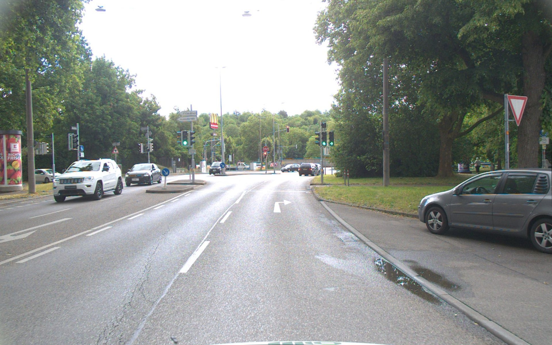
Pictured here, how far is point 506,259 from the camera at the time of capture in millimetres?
7852

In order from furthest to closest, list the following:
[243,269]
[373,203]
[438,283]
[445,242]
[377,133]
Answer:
1. [377,133]
2. [373,203]
3. [445,242]
4. [243,269]
5. [438,283]

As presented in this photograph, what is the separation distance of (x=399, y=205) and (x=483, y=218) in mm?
5519

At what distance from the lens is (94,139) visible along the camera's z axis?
60.4 m

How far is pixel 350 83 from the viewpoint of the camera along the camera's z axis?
2900 cm

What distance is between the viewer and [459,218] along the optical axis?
10.1m

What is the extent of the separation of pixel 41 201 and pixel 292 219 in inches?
563

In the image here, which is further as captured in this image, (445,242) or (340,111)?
(340,111)

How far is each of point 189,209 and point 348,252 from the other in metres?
8.70

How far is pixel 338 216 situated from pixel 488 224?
489 centimetres

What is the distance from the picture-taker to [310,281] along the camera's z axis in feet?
21.3

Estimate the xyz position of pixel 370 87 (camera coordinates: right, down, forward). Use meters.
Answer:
(5.92, -5.14, 30.54)

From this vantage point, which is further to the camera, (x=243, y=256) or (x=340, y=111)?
(x=340, y=111)

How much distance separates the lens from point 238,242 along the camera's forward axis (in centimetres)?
972

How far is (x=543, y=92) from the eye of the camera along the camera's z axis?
656 inches

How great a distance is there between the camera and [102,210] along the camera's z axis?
53.5 ft

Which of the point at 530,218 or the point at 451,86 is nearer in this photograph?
the point at 530,218

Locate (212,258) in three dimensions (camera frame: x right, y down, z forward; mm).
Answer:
(-1189, 1472, 8080)

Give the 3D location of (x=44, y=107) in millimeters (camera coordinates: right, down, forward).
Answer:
(-17964, -4500, 35367)

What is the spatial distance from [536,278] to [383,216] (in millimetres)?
7323

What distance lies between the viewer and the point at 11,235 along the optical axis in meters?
10.7

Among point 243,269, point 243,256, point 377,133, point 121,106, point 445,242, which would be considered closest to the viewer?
point 243,269

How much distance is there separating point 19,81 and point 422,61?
3038 cm
